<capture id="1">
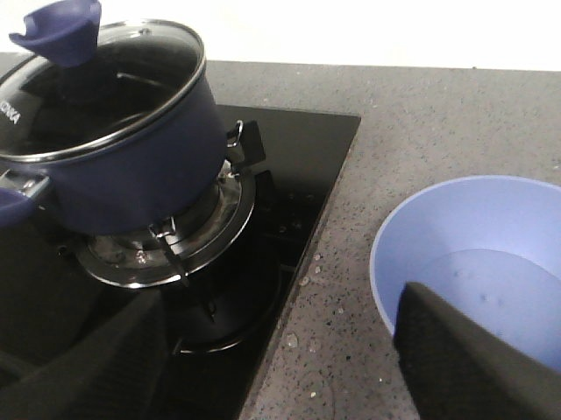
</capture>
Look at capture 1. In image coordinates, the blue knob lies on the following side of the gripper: left.
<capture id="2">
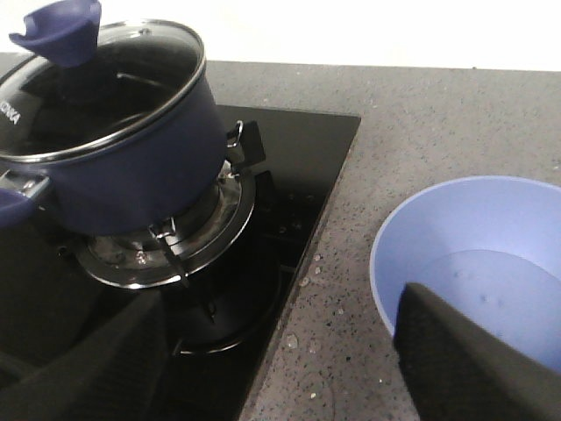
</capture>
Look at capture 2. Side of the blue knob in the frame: left.
